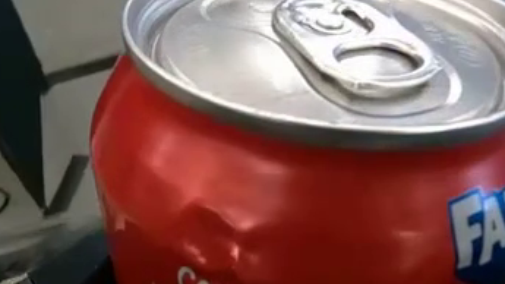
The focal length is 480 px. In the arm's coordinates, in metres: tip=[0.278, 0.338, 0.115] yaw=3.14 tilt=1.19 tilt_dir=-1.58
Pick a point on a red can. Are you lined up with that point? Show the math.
Red can: pixel (324, 199)
Where the gripper would land if lowered straight down: (284, 242)
Gap right in the image ≈ 0.001 m
Gap up in the image ≈ -0.028 m (measured parallel to the ground, though from here the point appears above the landing spot)
Image right, in the arm's axes = (cos(yaw), sin(yaw)) = (cos(3.14), sin(3.14)) = (-1.000, 0.002)
Image up, in the arm's axes = (-sin(yaw), cos(yaw)) = (-0.002, -1.000)
Move = gap right * image right + gap up * image up = 0.001 * (-1.000, 0.002) + (-0.028) * (-0.002, -1.000) = (-0.001, 0.028) m
Goal = tip + move = (0.278, 0.338) + (-0.001, 0.028) = (0.277, 0.366) m
Distance to move = sqrt((-0.001)^2 + 0.028^2) = 0.028 m
Lined up (within 0.02 m)? 0.028 >= 0.02, so no
